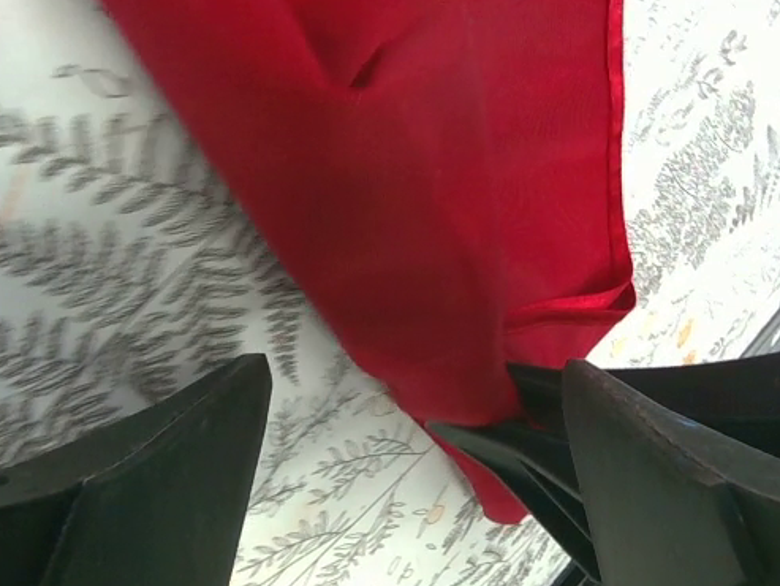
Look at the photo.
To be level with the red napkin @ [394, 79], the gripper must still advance 5 centimetres.
